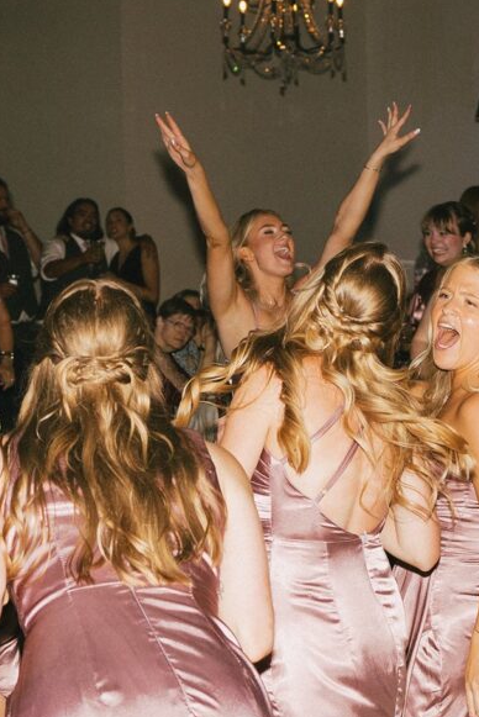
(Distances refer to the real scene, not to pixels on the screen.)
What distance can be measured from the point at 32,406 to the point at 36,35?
9.05 metres

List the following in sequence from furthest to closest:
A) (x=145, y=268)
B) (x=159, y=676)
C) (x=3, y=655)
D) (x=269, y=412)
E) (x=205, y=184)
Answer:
(x=145, y=268)
(x=205, y=184)
(x=3, y=655)
(x=269, y=412)
(x=159, y=676)

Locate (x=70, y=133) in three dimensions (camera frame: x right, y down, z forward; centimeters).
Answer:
(-114, -152, 1057)

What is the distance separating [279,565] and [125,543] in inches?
21.8

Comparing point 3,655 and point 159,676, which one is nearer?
point 159,676

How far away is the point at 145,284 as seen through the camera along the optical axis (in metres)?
9.32

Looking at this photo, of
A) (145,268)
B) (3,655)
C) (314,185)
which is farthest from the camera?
(314,185)

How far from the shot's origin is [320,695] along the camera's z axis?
2.47 metres

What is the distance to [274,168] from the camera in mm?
11021

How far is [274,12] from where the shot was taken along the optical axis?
788 cm

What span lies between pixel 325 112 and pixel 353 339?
9.05 meters

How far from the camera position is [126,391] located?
2079 mm

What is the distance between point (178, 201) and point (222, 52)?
1.09 metres

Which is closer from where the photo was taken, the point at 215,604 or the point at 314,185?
the point at 215,604

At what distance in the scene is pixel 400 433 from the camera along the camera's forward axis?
250 cm

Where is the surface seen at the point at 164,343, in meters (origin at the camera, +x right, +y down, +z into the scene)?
(-0.27, -0.05, 5.67)

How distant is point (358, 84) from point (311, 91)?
0.53 m

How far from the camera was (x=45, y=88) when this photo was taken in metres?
10.7

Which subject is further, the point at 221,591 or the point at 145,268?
the point at 145,268

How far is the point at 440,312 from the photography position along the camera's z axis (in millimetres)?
2887

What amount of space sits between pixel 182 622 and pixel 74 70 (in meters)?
8.85

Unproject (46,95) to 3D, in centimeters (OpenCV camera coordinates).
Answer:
(-133, -181, 1074)

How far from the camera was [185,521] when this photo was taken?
2.03m
